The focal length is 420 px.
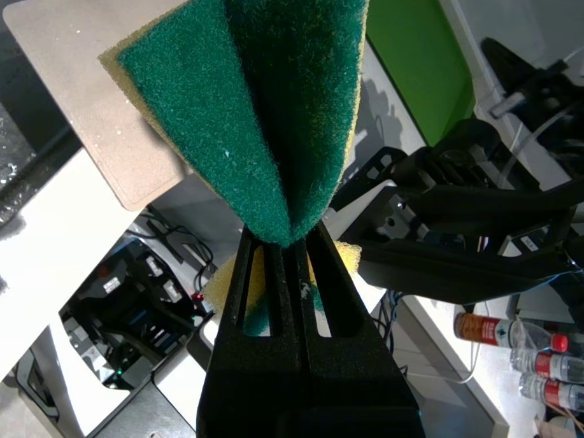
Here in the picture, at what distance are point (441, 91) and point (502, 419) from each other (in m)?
0.839

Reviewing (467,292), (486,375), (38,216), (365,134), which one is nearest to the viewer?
(467,292)

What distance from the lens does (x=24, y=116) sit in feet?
1.927

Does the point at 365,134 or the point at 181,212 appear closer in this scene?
the point at 365,134

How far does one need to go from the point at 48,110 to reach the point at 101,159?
0.246m

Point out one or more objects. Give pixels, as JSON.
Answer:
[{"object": "green sponge", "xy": [248, 106]}]

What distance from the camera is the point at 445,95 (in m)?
0.998

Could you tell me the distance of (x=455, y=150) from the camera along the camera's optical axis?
635 millimetres

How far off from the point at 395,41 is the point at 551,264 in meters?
0.739

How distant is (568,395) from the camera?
112.1cm

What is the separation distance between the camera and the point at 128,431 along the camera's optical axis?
42.4 cm

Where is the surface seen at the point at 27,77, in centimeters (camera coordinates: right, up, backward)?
(-40.5, 21.6, -59.5)

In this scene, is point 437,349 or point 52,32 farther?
point 437,349

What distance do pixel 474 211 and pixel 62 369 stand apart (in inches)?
39.82

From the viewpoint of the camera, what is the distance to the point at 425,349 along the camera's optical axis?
99.8 cm

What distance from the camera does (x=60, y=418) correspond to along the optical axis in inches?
37.64

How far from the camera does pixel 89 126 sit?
1.470ft

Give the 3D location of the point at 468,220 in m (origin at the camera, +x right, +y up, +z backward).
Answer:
(0.141, -0.002, -0.352)
